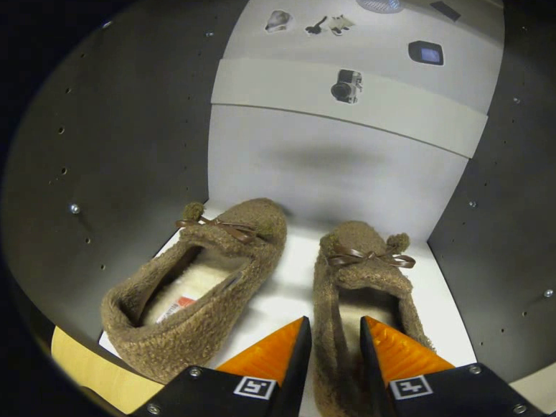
Q1. Measure the straight-line distance from the point at (295, 339) to the point at (264, 95). I need it in centimeters. Reply in plain English.
A1. That's roughly 27.5 cm.

Q2. Which is further into the scene, the point at (201, 85) or the point at (178, 327)? Reply in plain English.
A2. It would be the point at (201, 85).

Q3. the point at (460, 329) further than 7.5 cm from cam
A3. Yes.

